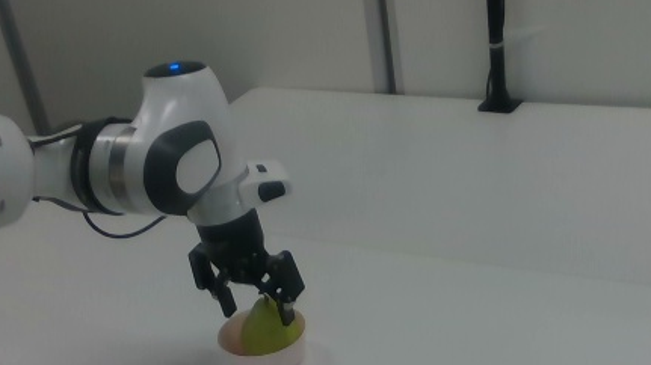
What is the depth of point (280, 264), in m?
1.102
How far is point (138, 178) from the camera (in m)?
0.932
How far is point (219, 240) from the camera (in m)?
1.084
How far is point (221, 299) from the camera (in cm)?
119.1
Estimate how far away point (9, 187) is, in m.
0.753
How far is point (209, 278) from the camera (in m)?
1.196
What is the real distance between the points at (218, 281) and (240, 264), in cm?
4.9
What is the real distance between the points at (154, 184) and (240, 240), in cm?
17.5
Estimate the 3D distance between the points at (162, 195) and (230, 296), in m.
0.285
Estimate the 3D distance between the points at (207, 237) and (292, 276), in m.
0.113
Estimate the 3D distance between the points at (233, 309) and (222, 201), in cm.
21.0
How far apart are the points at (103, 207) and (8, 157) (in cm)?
24.0
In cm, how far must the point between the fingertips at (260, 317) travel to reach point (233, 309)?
4.5
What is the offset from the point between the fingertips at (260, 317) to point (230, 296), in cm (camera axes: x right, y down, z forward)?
-4.1, -2.8, 1.2
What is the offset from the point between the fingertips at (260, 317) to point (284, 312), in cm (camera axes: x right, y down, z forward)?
3.5, -0.7, -3.9
